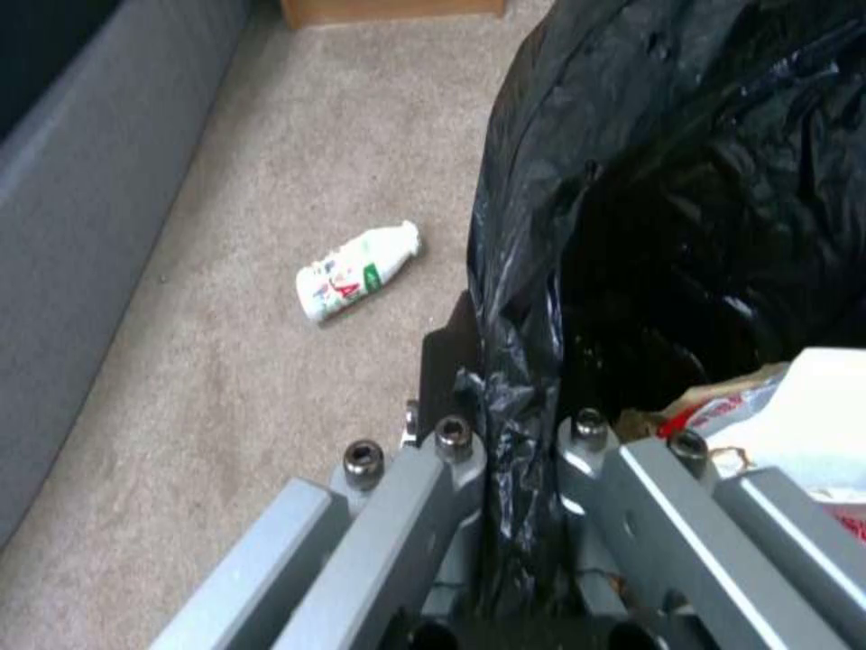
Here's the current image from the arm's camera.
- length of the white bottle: 0.15 m.
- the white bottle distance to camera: 0.49 m.
